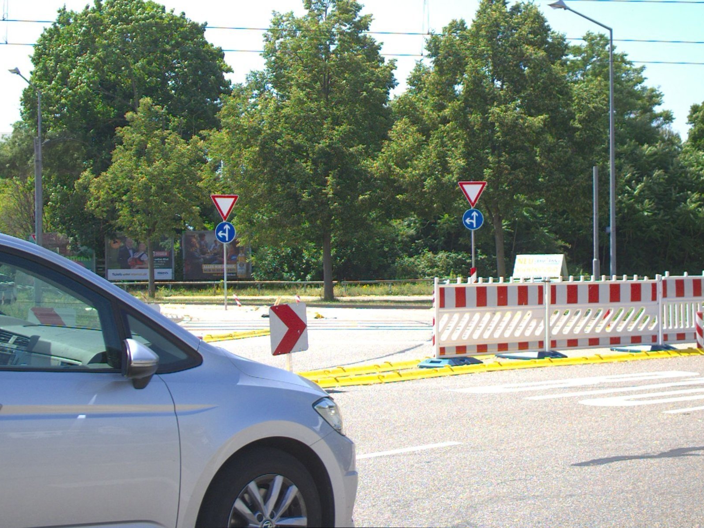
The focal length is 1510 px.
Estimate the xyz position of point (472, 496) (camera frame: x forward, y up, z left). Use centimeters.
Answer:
(906, -138, -72)

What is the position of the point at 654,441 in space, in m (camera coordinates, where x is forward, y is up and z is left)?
(11.74, -1.37, -2.34)

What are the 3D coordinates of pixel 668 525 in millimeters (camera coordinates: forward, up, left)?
(8181, -1401, -1709)

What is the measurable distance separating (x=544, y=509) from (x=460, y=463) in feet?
5.97

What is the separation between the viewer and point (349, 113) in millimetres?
60076

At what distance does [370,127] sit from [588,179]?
10504 mm

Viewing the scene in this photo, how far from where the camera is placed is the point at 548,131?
175 ft

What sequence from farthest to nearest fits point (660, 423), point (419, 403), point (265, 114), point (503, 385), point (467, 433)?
point (265, 114)
point (503, 385)
point (419, 403)
point (660, 423)
point (467, 433)

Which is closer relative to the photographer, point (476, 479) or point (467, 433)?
point (476, 479)

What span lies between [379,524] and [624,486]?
6.62 feet

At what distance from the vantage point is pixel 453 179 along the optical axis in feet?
178

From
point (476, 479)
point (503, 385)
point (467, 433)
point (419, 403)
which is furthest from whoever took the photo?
point (503, 385)

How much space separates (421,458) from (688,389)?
20.9 ft

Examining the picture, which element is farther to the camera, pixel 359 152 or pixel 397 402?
pixel 359 152

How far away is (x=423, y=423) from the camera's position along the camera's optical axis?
12765mm

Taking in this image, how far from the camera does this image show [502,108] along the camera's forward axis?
180 ft

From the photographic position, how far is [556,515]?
8465 mm

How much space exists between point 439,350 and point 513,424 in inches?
333

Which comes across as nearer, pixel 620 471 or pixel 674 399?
pixel 620 471

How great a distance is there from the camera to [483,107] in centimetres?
5539

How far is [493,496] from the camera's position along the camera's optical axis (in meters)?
9.00

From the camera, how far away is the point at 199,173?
6566 centimetres

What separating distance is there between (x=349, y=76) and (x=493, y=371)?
44.7m
